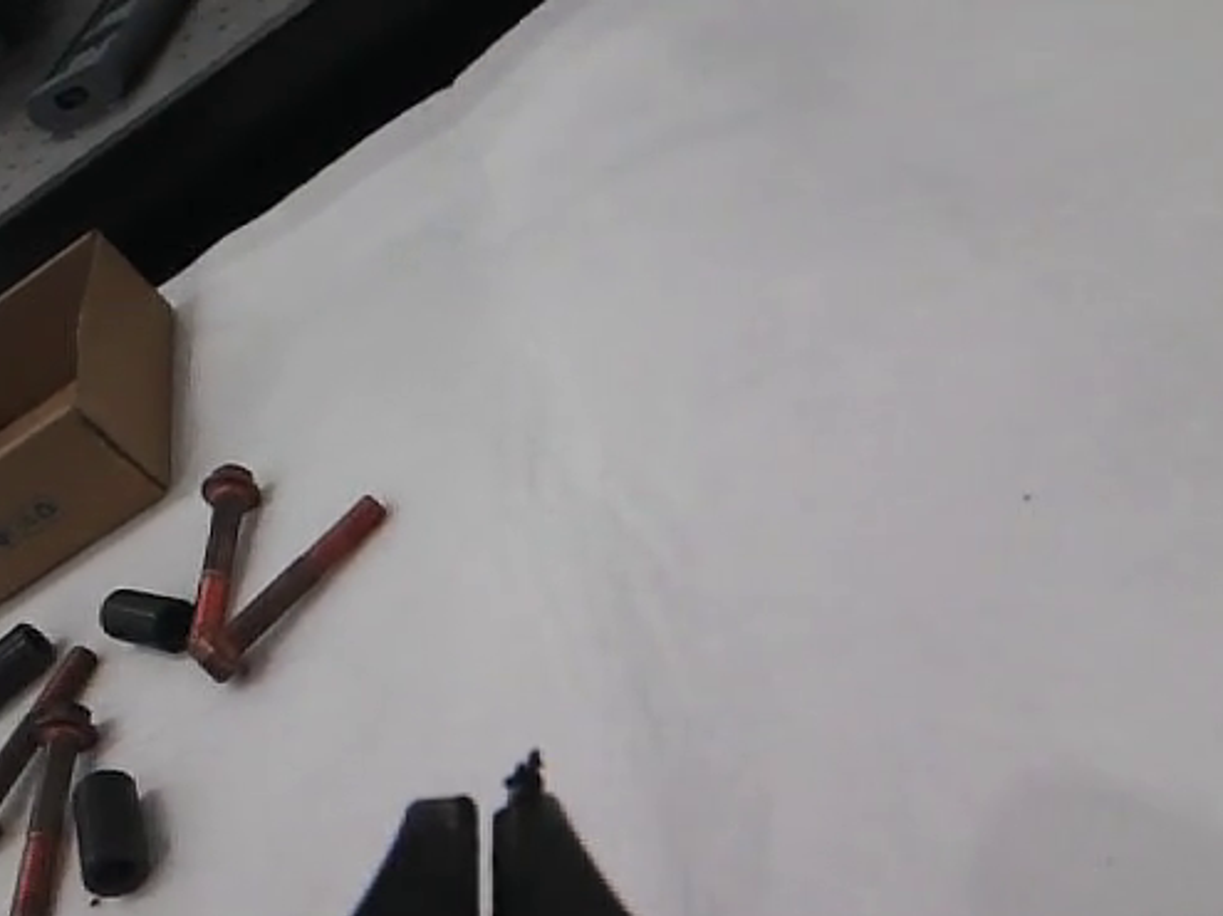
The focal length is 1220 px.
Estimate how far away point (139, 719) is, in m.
0.402
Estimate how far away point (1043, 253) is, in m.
0.308
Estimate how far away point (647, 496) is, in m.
0.333
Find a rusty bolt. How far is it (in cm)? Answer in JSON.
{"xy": [231, 493], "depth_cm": 43.4}
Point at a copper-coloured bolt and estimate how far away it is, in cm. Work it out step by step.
Pixel: (221, 649)
Edges: (206, 669), (375, 499)
Size in the image = √((375 − 206)² + (669 − 499)²) = 240 px
Real size ≈ 7.5 cm
Depth = focal length × real size / size in the image = 1220 × 7.5 / 240 = 38.1 cm
